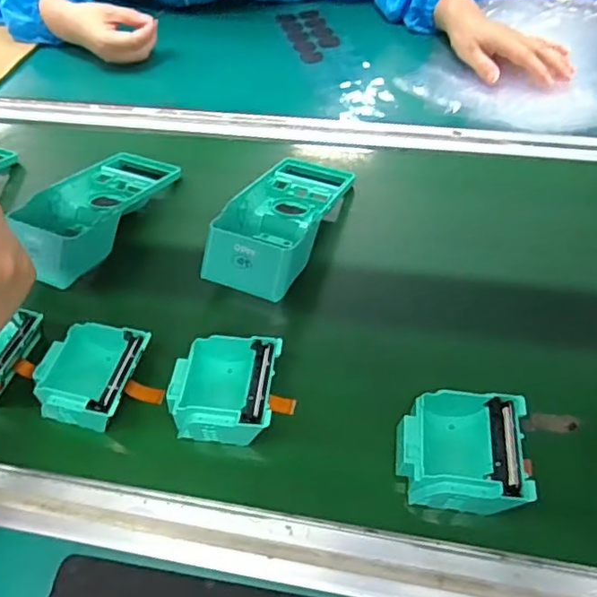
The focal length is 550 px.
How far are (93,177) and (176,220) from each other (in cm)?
9.6

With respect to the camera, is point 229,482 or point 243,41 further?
point 243,41

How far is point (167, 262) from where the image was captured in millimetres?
544

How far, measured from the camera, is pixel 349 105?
2.184 ft

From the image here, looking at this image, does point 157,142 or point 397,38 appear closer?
point 157,142

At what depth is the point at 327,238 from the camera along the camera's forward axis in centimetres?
53.7

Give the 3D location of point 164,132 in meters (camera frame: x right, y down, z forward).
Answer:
(-0.155, -0.192, 0.639)

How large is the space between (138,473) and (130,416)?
4.4 centimetres

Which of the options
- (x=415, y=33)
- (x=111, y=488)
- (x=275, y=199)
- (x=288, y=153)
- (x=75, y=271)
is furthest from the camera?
(x=415, y=33)

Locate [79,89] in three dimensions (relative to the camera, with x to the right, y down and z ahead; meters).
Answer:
(-0.286, -0.273, 0.719)

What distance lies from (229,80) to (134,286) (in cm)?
34.5

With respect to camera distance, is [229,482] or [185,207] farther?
[185,207]

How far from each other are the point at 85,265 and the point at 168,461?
0.626 feet

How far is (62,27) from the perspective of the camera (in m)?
0.713

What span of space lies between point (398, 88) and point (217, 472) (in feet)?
1.652

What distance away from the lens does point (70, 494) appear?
0.388 meters

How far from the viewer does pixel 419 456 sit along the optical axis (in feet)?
1.207

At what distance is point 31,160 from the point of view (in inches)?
24.59

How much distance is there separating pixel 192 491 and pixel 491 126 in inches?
19.14

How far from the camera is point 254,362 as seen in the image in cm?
42.1

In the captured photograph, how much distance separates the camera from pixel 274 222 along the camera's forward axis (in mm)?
522

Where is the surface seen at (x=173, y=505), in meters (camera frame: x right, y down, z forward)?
(-0.087, 0.143, 0.380)

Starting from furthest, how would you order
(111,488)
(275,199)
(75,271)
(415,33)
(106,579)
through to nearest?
(415,33) → (275,199) → (75,271) → (111,488) → (106,579)
